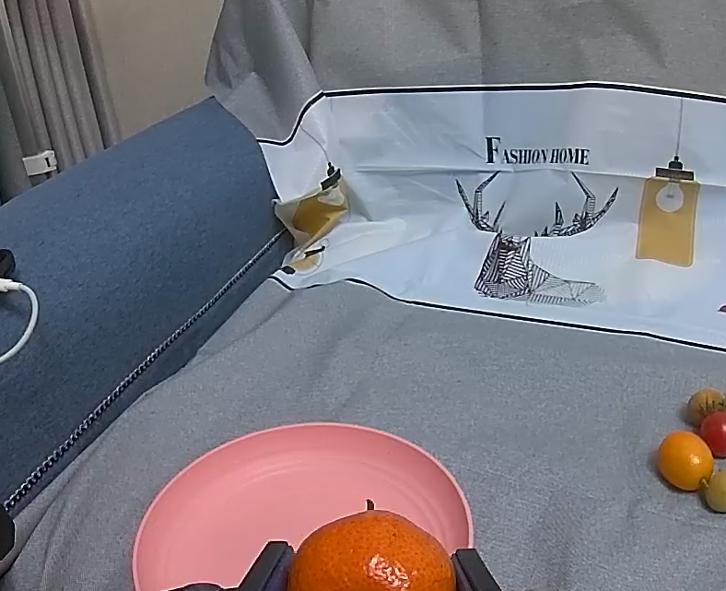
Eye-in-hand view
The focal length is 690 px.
How far away from the viewer does the spot at pixel (403, 50) sit? In cm, please. Digits only.
70.8
Depth comparison between the spot at pixel (528, 351) and the spot at pixel (366, 96): which is farther?
spot at pixel (366, 96)
Depth to the spot at pixel (204, 211), please. In cm, please. Digits only.
61.0
Need depth of the spot at pixel (540, 363) from the camera. In cm, please. Digits only.
53.3
From where this photo was taken, how far away is the spot at pixel (211, 272)? In cm, please. Digits only.
61.4
What's the distance between the spot at pixel (540, 363) and the spot at pixel (524, 39)? In cm, please. Digits only.
34.4
Estimate how far from the lens the spot at pixel (524, 39) is. In cm, please. Digits only.
66.2
